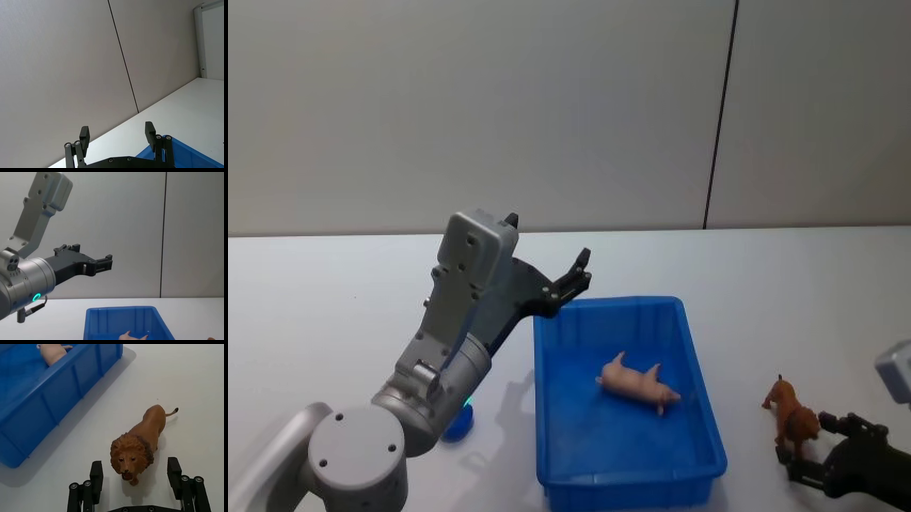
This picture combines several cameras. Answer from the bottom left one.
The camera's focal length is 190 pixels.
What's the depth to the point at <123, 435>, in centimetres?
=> 13.8 cm.
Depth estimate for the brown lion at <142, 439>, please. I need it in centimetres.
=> 14.2 cm.
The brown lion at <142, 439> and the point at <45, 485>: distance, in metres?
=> 0.110 m.
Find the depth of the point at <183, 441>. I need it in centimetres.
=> 21.2 cm.
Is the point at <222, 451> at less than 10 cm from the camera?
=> No.
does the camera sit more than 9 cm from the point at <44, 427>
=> Yes.
